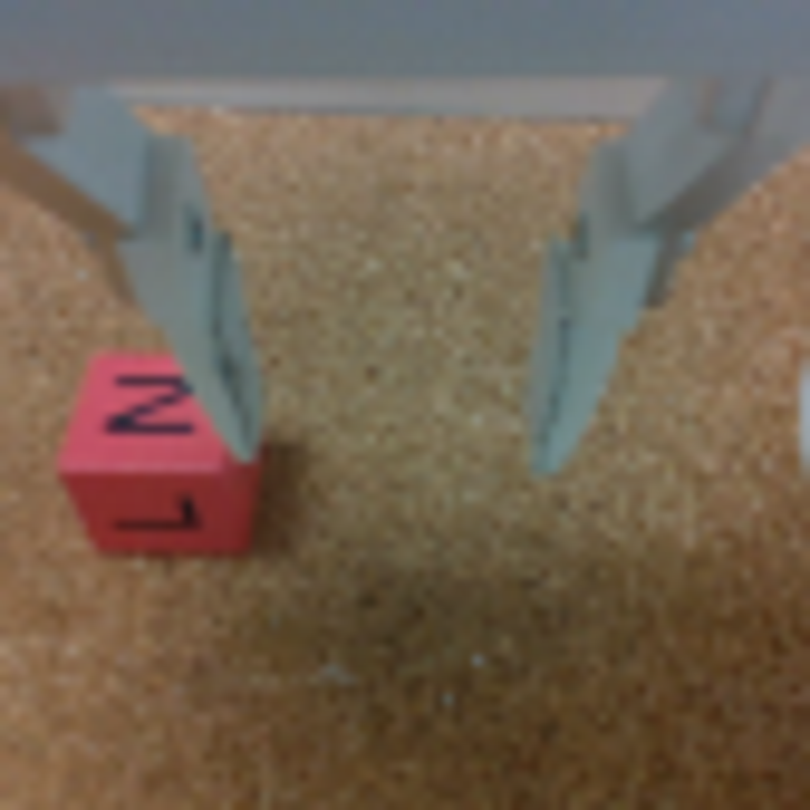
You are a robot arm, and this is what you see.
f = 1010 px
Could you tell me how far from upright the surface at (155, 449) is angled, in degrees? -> approximately 89°
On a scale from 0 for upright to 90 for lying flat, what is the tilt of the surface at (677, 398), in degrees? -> approximately 90°
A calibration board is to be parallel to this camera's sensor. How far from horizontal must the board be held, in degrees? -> approximately 39°
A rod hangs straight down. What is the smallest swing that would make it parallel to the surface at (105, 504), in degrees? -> approximately 2°
